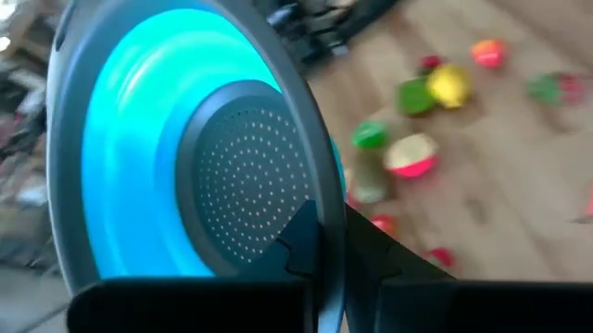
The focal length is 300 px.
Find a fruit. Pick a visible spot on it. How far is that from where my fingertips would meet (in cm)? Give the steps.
Where the fingertips would meet: pixel (326, 221), depth: about 11.0 cm
Fruit: pixel (410, 155), depth: about 36.8 cm
Forward = object depth - fingertip depth = 36.8 - 11.0 = 25.8 cm
Right of the fingertips: about 12.9 cm
Down from the fingertips: about -3.5 cm
Total distance = sqrt(forward^2 + right^2 + down^2) = sqrt(25.8^2 + 12.9^2 + (-3.5)^2) = 29.1 cm
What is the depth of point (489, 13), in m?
0.424
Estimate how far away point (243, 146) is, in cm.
16.9
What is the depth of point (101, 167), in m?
0.193
